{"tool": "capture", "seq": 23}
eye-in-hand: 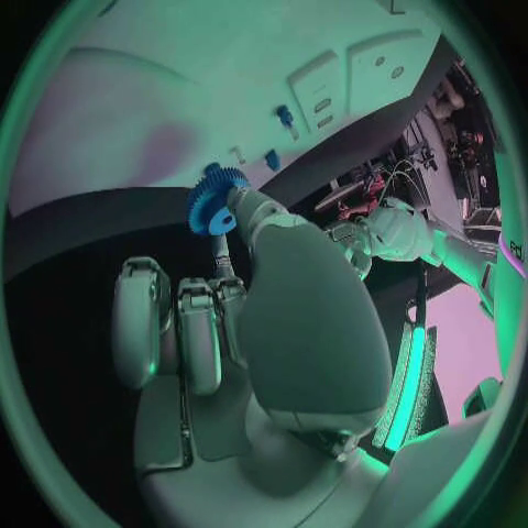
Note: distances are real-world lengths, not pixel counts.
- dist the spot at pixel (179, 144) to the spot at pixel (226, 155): 68 mm
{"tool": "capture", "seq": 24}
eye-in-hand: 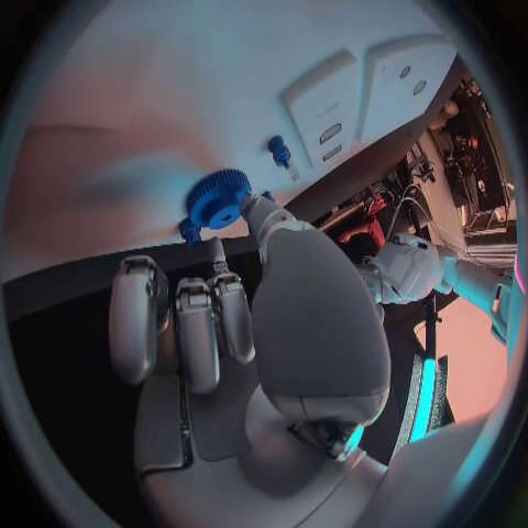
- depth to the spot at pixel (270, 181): 160 mm
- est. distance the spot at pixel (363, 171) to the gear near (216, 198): 350 mm
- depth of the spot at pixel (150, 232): 119 mm
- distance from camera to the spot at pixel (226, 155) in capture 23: 172 mm
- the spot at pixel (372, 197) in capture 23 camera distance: 1273 mm
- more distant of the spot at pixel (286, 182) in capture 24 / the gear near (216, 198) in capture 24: The spot at pixel (286, 182) in capture 24
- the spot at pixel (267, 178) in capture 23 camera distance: 304 mm
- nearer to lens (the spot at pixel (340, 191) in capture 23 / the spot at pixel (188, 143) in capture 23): The spot at pixel (188, 143) in capture 23
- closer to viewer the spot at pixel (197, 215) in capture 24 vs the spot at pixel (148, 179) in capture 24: The spot at pixel (148, 179) in capture 24
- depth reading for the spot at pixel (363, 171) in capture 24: 277 mm
